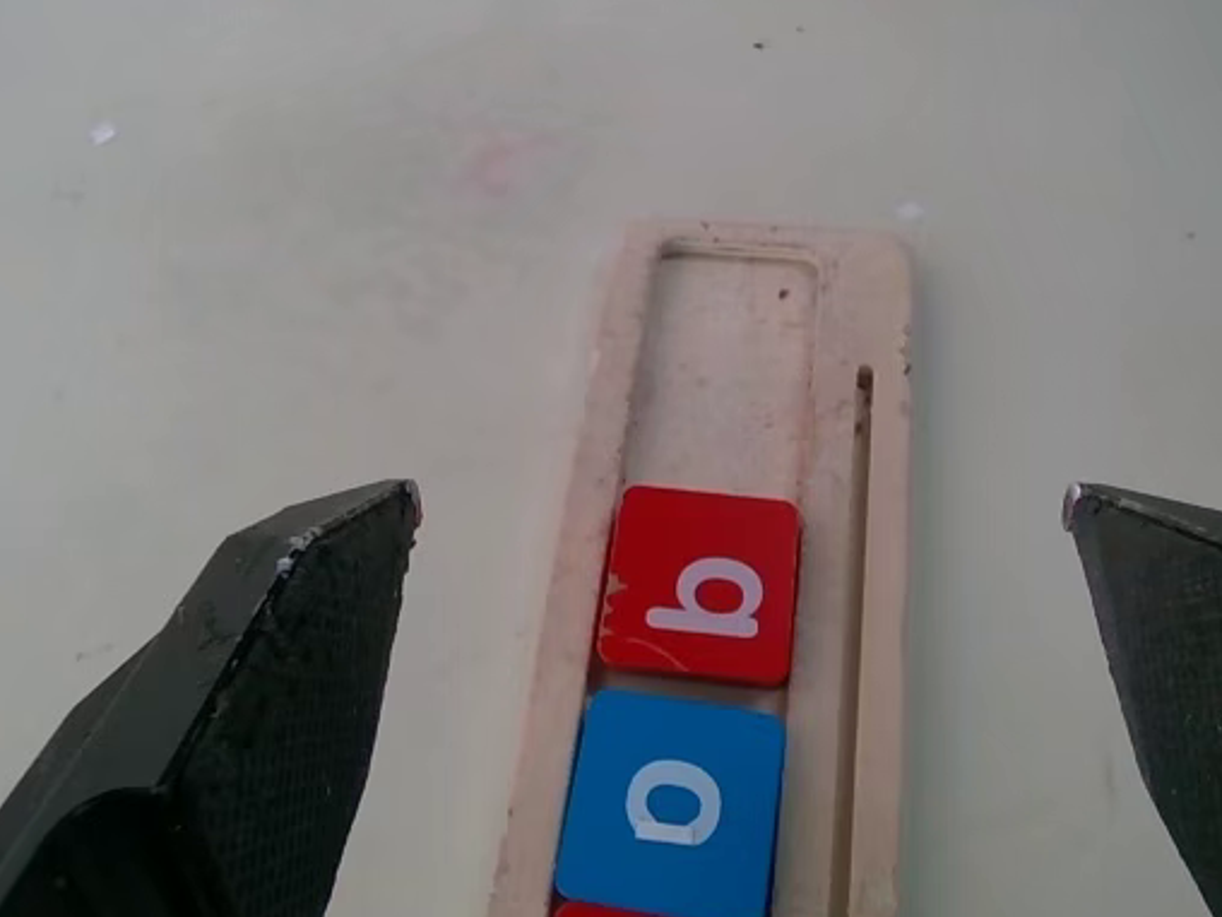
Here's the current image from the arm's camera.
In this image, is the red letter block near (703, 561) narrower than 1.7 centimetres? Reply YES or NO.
NO
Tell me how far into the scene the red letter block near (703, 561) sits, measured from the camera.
15.7 centimetres
